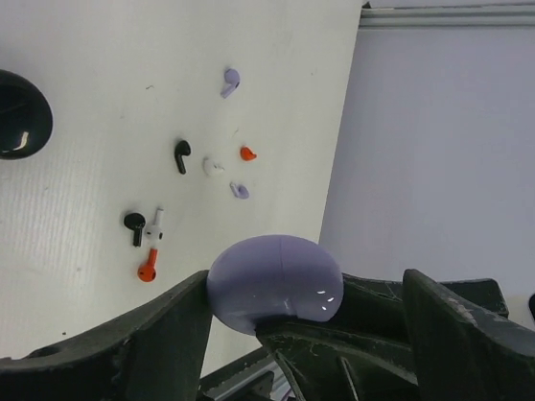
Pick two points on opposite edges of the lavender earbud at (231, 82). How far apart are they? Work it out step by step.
Actual span ≈ 2.8 cm
Endpoints: (229, 94), (234, 69)
Span in pixels = √((234 − 229)² + (94 − 69)²) = 25 px
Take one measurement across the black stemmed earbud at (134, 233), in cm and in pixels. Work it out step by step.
Actual span ≈ 3.0 cm
Endpoints: (134, 213), (134, 246)
Span in pixels = 246 − 213 = 33 px
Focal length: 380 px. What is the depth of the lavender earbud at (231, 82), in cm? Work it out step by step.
Depth = focal length × actual span / span in pixels = 380 × 2.8 / 25 = 42.6 cm
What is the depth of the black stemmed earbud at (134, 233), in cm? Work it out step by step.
Depth = focal length × actual span / span in pixels = 380 × 3.0 / 33 = 34.5 cm
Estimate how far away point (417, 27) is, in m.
0.805
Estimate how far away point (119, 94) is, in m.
0.288
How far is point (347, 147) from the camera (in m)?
0.850
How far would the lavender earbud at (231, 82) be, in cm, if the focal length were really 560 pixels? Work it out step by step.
Depth = focal length × actual span / span in pixels = 560 × 2.8 / 25 = 62.7 cm
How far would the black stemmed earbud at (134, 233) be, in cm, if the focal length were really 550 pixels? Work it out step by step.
Depth = focal length × actual span / span in pixels = 550 × 3.0 / 33 = 50.0 cm
